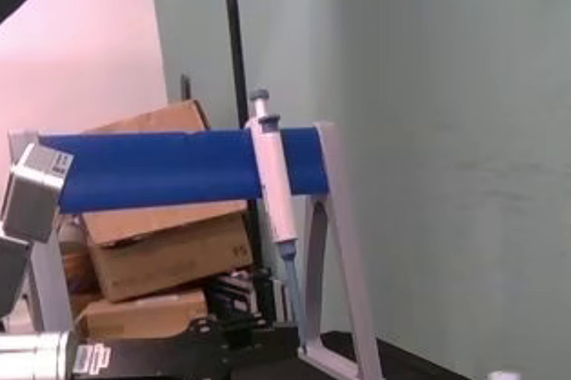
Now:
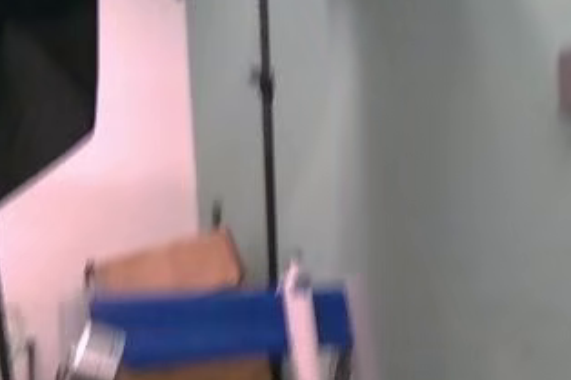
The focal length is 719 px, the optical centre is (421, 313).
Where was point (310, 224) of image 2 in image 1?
[282, 91]
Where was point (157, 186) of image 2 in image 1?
[120, 61]
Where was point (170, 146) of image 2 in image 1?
[130, 17]
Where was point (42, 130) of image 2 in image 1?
out of view
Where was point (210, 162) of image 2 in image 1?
[174, 33]
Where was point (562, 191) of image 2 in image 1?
[545, 31]
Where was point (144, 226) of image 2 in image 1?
[110, 105]
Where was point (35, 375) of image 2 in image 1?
hidden
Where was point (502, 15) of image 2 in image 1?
out of view
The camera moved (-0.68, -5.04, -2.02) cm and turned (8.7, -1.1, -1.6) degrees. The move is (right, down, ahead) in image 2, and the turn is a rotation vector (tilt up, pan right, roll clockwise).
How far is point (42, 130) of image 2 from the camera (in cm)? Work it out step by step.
In image 1: out of view, so can't triangulate
Estimated depth ≈ 124.3 cm
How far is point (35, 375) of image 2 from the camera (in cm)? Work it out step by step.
In image 1: hidden, so can't triangulate
Estimated depth ≈ 243.8 cm
